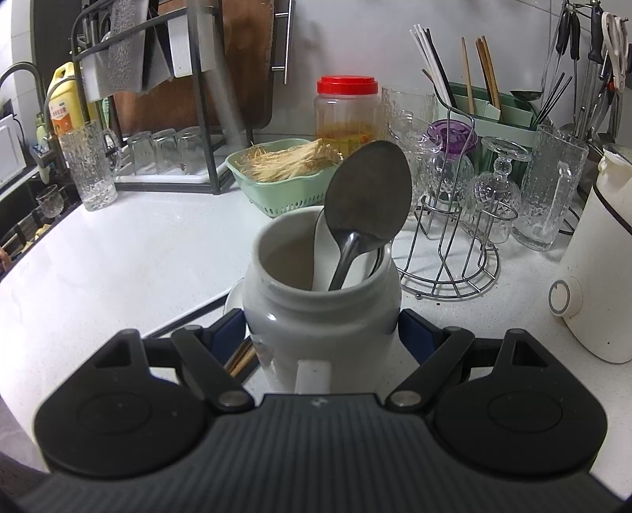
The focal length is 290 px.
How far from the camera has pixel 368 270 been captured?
5.07 inches

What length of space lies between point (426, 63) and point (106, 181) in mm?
554

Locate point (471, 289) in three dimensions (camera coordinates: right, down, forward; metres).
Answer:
(0.157, 0.048, 0.270)

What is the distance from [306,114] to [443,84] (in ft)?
0.842

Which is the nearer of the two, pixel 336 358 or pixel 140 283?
pixel 336 358

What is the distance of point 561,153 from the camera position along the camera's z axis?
0.770ft

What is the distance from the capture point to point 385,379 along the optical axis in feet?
0.652

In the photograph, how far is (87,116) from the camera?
38.5 centimetres

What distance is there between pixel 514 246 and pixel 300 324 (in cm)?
34.5

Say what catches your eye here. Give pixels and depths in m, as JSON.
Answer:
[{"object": "thin white chopstick", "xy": [433, 68], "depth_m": 0.309}, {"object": "metal spoon", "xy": [367, 205], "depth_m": 0.114}, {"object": "bench", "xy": [118, 245], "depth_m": 0.335}, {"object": "white jar", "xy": [322, 316], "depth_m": 0.104}]

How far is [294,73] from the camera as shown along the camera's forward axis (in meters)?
0.447

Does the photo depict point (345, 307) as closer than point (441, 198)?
Yes

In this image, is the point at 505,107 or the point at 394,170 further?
the point at 505,107

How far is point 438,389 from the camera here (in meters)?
0.058

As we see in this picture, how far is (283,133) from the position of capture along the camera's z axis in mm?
526

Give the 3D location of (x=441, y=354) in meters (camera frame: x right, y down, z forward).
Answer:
(0.034, 0.031, 0.072)

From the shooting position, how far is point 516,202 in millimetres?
259

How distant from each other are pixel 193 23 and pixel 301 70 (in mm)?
213
